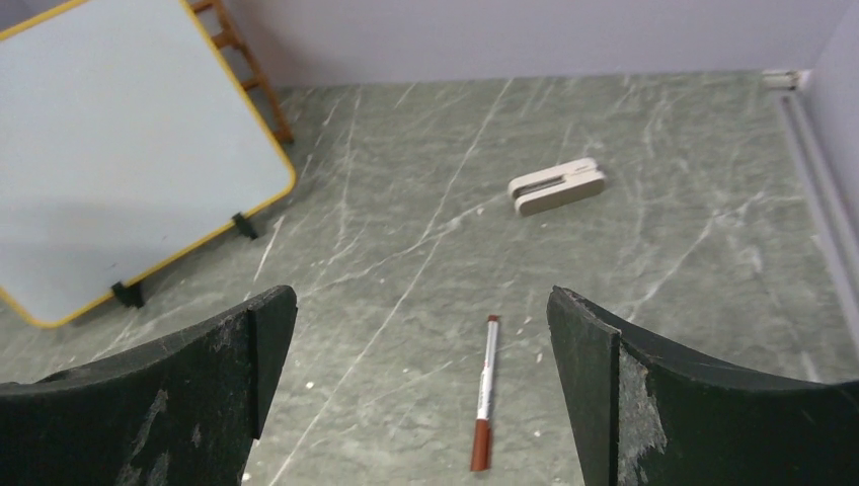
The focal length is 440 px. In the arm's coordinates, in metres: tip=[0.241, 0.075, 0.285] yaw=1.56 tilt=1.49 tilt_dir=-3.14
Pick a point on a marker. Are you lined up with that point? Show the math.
Marker: at (481, 450)
Going straight down, the gripper lands at: (487, 450)
Offset right in the picture ~ -0.004 m
Offset up in the picture ~ 0.000 m
Picture right, in the arm's axes = (cos(yaw), sin(yaw)) = (cos(1.56), sin(1.56)) = (0.011, 1.000)
Picture up, in the arm's axes = (-sin(yaw), cos(yaw)) = (-1.000, 0.011)
Move = offset right * picture right + offset up * picture up = -0.004 * (0.011, 1.000) + 0.000 * (-1.000, 0.011) = (0.000, -0.004) m
Goal = tip + move = (0.241, 0.075) + (0.000, -0.004) = (0.241, 0.071) m
Length of the move = sqrt(0.000**2 + (-0.004)**2) = 0.004 m
Lined up (within 0.02 m)? 0.004 < 0.02, so yes
